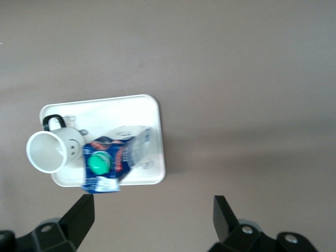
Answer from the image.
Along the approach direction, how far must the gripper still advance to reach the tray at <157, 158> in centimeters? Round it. About 33 centimetres.
